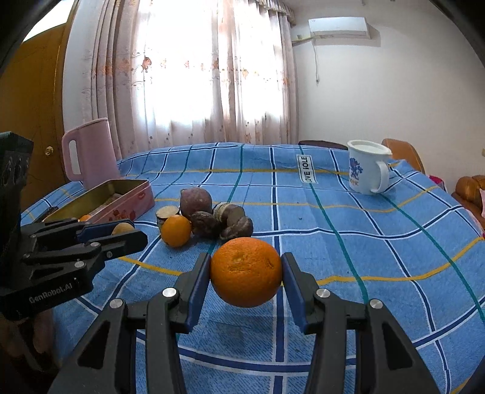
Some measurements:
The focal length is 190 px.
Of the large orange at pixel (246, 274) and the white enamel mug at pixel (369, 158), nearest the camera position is the large orange.
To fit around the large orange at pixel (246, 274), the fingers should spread 4 centimetres.
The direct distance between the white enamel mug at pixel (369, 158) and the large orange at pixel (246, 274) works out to 32 centimetres.
